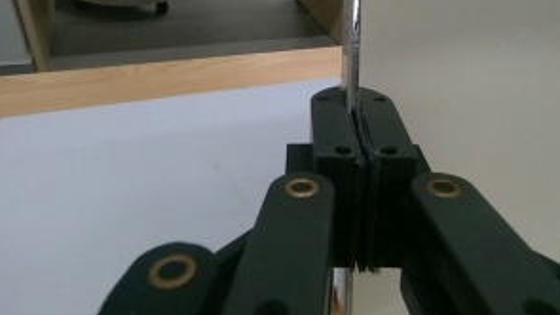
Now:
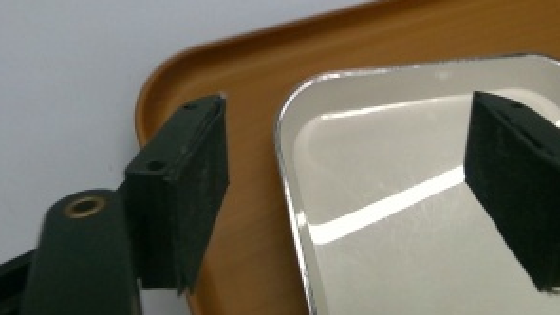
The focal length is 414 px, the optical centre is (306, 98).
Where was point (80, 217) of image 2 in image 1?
on the gripper
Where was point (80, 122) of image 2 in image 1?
out of view
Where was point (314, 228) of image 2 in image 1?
out of view
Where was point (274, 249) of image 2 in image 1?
out of view
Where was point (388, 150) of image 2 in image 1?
out of view
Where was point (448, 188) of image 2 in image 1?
out of view
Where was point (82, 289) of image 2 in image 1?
on the gripper
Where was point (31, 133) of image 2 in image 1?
out of view
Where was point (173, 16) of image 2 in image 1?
out of view
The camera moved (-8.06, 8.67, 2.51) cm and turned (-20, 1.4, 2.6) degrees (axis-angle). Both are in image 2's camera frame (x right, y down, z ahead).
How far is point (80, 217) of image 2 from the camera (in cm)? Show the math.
In image 1: it moves with the camera, so can't triangulate
Estimated depth ≈ 6.1 cm
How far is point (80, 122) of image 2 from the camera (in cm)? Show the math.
In image 1: out of view, so can't triangulate
Estimated depth ≈ 16.7 cm
